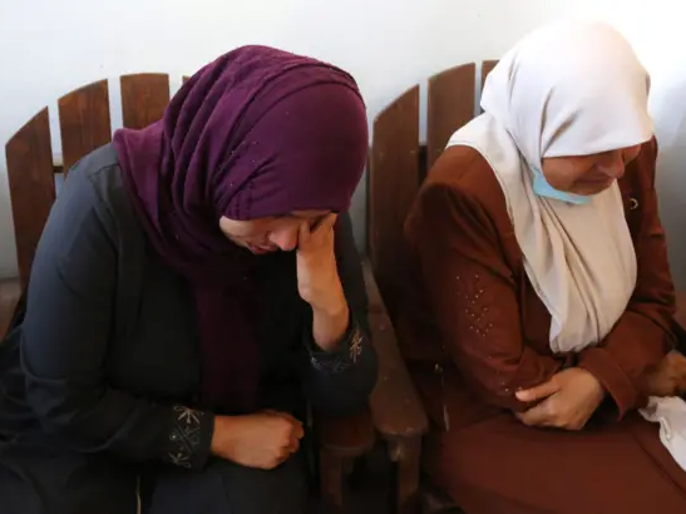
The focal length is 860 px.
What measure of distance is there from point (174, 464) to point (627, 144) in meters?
0.80

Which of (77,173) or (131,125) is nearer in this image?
(77,173)

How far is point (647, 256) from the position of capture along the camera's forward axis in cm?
150

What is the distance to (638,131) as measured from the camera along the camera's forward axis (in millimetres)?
1225

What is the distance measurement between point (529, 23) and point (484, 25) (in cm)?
9

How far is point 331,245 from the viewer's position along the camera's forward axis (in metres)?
1.19

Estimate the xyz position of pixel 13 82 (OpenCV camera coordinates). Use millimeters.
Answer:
(-584, -310, 1532)

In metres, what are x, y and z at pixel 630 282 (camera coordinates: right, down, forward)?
(0.49, 0.04, 1.46)

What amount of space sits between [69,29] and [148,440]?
0.75m

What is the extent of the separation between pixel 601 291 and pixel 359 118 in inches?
24.2

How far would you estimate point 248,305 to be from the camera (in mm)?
1250

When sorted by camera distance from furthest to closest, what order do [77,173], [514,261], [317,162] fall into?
[514,261]
[77,173]
[317,162]

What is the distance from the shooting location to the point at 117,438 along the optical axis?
1.20 metres

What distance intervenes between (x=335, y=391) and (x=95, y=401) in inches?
13.2

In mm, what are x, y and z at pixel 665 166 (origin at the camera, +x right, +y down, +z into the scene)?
(682, -192, 1828)

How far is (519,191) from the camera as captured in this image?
136 cm

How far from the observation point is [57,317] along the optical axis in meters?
1.13

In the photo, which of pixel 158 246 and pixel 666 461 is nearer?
pixel 158 246

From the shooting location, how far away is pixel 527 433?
1392 millimetres

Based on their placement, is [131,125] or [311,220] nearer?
[311,220]

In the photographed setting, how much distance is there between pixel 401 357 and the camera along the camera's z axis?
146cm

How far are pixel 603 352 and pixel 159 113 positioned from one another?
86 centimetres

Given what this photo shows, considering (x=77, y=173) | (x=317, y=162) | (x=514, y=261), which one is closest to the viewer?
(x=317, y=162)
